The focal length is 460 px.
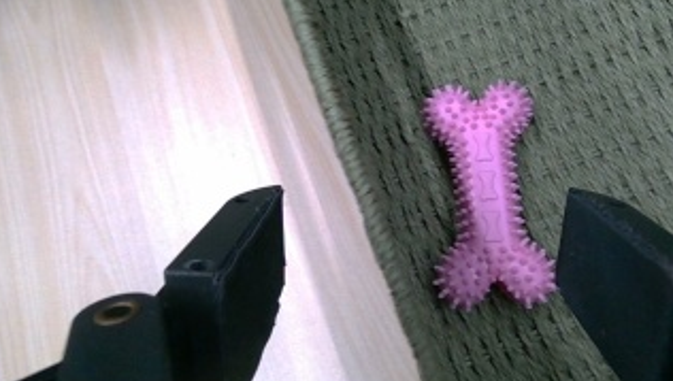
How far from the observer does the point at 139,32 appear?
325 mm

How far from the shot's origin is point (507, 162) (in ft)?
0.74

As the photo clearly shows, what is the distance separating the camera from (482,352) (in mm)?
231

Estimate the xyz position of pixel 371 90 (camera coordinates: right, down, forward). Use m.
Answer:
(0.022, -0.060, 0.278)

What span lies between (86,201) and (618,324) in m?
0.30

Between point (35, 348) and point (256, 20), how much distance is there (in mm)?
239

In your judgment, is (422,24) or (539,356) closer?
(539,356)

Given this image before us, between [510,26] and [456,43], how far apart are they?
0.03 metres

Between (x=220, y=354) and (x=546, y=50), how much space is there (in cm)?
26.1

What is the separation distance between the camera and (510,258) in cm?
21.3

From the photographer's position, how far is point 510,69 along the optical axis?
26.6cm

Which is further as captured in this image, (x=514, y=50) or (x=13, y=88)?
(x=13, y=88)

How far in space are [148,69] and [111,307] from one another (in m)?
0.28

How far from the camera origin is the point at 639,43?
0.25 meters

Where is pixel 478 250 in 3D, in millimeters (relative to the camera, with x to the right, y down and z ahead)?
(68, 29, 217)

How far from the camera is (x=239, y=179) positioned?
28.5 centimetres

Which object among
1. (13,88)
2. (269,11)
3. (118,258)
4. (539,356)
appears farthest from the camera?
(13,88)

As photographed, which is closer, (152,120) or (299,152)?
(299,152)

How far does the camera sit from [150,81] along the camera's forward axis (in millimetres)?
314

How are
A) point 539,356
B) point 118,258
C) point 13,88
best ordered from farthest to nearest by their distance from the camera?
point 13,88, point 118,258, point 539,356

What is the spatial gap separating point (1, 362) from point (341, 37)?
0.28m

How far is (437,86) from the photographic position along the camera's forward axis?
0.27 metres

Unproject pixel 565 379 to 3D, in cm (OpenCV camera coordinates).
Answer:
(11.2, 9.3, 21.9)
